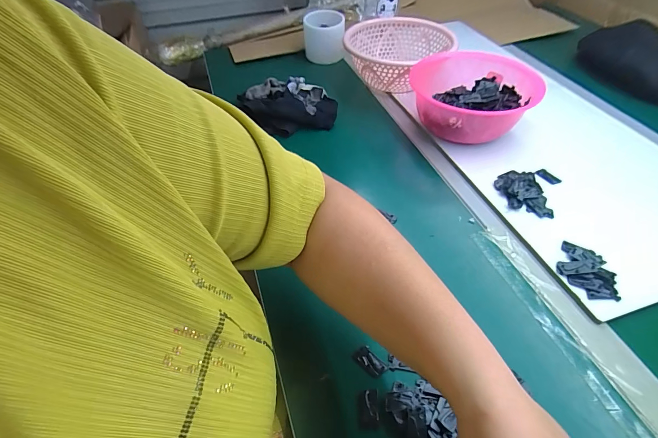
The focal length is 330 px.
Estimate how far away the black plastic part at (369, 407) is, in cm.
31.2
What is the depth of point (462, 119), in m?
0.504
